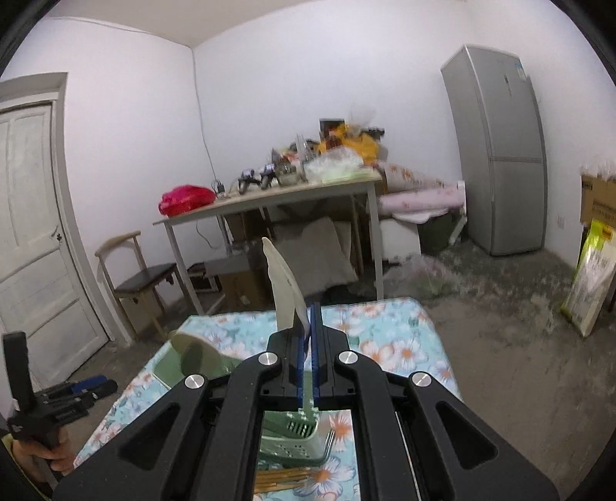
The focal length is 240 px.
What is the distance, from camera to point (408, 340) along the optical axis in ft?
1.144

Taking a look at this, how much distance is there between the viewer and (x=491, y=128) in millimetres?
1091

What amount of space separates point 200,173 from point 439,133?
2400 millimetres

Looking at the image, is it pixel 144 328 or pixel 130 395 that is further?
pixel 144 328

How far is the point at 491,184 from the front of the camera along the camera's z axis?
127.1cm

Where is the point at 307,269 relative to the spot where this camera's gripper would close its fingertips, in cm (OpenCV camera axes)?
(1.1, 5.5, 138.3)

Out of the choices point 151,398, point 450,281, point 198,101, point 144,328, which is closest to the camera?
point 151,398

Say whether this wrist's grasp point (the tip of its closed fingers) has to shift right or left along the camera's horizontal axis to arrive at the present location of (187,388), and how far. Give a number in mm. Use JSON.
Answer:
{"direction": "left", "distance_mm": 38}

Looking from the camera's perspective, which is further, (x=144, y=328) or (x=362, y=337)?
(x=144, y=328)

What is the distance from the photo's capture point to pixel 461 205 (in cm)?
161.3

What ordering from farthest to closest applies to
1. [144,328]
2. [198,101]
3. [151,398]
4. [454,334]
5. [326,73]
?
[198,101] → [326,73] → [144,328] → [454,334] → [151,398]

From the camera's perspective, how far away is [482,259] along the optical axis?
1.460 meters

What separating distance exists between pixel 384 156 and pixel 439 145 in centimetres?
55.2

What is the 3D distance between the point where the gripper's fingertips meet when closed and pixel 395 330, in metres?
0.306

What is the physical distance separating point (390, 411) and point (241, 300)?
1459 mm

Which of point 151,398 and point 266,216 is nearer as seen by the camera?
point 151,398

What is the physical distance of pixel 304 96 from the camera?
6.158ft

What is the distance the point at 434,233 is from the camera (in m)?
1.747

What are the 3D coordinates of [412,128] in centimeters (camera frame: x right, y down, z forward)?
(96.5, -112.6, 174.9)

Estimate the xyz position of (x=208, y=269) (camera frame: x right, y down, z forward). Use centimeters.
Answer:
(-59.4, 8.9, 137.7)

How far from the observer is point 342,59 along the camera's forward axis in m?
1.646

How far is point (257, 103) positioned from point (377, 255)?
1999 mm

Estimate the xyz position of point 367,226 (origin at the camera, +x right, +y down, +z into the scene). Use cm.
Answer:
(47.5, -21.2, 174.6)

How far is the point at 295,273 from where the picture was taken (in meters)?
1.496

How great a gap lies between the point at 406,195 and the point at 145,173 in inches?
83.55

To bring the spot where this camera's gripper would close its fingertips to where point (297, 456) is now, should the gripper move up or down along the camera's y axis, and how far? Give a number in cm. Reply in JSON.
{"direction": "down", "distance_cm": 19.2}

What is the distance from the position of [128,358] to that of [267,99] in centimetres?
249.0
